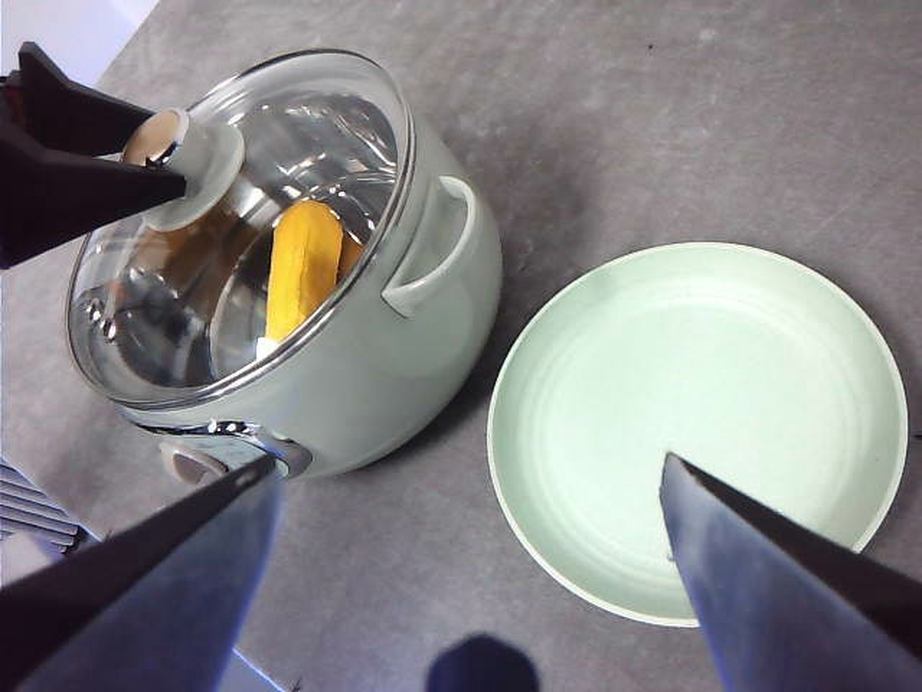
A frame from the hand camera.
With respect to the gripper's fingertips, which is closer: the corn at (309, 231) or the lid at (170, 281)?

The corn

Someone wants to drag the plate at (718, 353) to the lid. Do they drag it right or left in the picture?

Left

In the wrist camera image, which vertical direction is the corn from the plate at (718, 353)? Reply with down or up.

Up

